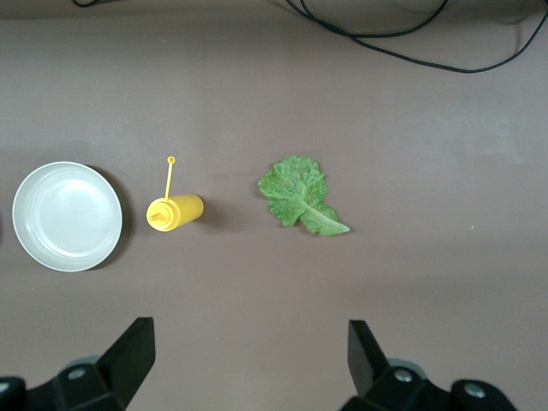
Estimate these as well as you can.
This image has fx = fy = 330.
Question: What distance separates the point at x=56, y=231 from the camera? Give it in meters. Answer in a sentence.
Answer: The distance between the lens and the point at x=56, y=231 is 0.606m.

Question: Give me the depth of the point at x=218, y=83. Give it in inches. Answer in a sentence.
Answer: In camera coordinates, the point at x=218, y=83 has a depth of 23.0in.

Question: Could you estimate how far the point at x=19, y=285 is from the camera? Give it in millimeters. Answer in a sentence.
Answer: Measured from the camera, the point at x=19, y=285 is 624mm away.

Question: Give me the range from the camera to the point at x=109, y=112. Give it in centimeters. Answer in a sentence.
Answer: From the viewpoint of this photo, the point at x=109, y=112 is 59.3cm away.

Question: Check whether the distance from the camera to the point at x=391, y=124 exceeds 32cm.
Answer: yes

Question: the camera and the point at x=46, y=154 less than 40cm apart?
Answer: no

